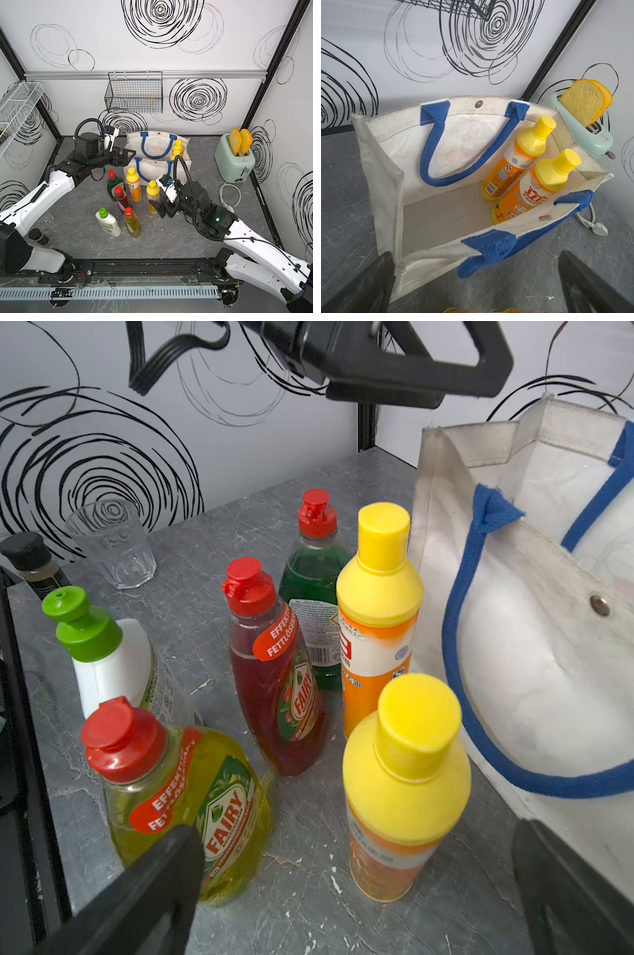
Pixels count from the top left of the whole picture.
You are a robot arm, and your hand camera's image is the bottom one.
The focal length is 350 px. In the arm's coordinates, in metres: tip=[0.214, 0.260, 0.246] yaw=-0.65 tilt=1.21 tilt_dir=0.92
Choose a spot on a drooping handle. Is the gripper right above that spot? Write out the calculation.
Drooping handle: pixel (569, 786)
Going straight down, the gripper lands at: (358, 937)
Error right in the image ≈ 0.129 m
Error up in the image ≈ 0.059 m
Image right, in the arm's axes = (cos(yaw), sin(yaw)) = (cos(-0.65), sin(-0.65)) = (0.796, -0.605)
Image up, in the arm's axes = (-sin(yaw), cos(yaw)) = (0.605, 0.796)
Move = error right × image right + error up × image up = 0.129 × (0.796, -0.605) + 0.059 × (0.605, 0.796) = (0.138, -0.031) m
Goal = tip + move = (0.214, 0.260) + (0.138, -0.031) = (0.352, 0.229) m
Length of the move = √(0.138² + (-0.031)²) = 0.141 m
Lined up (within 0.02 m)? 0.141 ≥ 0.02, so no
